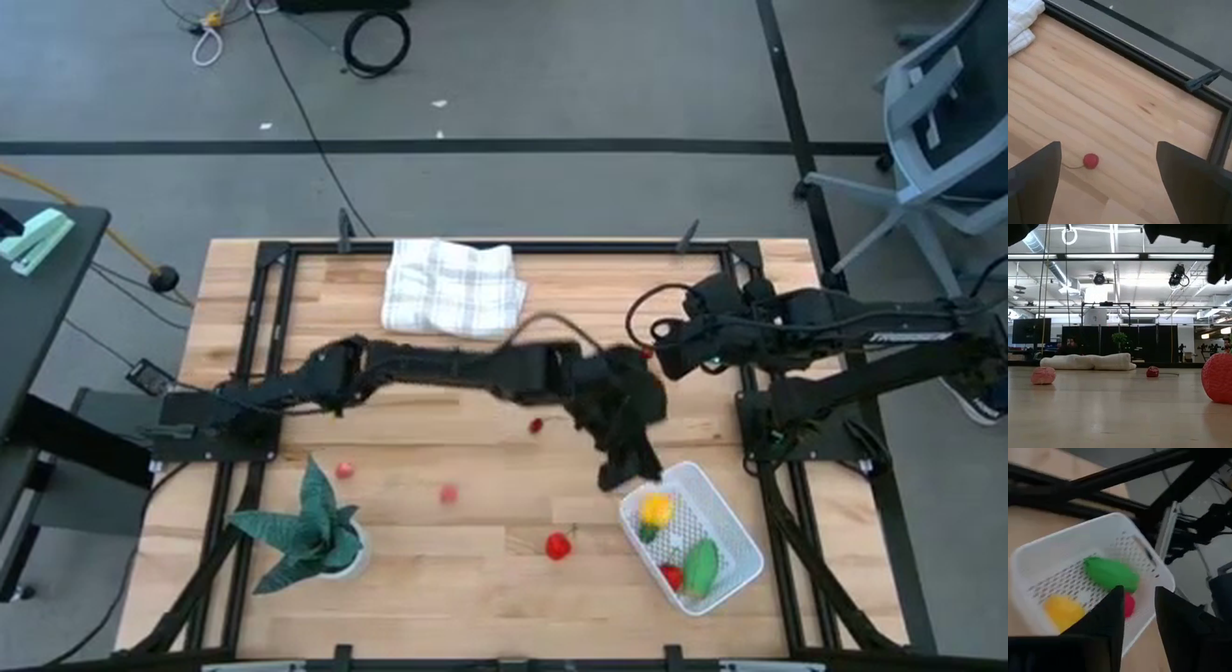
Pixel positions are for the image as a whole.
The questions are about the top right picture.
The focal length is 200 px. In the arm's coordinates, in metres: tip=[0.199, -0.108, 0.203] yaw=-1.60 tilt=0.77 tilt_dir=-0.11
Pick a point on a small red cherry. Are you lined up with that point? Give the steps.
Small red cherry: pixel (1090, 161)
Going straight down, the gripper lands at: (1088, 181)
Offset right in the picture ≈ 0.003 m
Offset up in the picture ≈ 0.030 m
Picture right, in the arm's axes = (cos(yaw), sin(yaw)) = (cos(-1.60), sin(-1.60)) = (-0.029, -1.000)
Picture up, in the arm's axes = (-sin(yaw), cos(yaw)) = (1.000, -0.029)
Move = offset right × picture right + offset up × picture up = 0.003 × (-0.029, -1.000) + 0.030 × (1.000, -0.029) = (0.030, -0.004) m
New position = tip + move = (0.199, -0.108) + (0.030, -0.004) = (0.229, -0.112) m
Distance to move = √(0.030² + (-0.004)²) = 0.030 m
Lined up (within 0.02 m)? 0.030 ≥ 0.02, so no
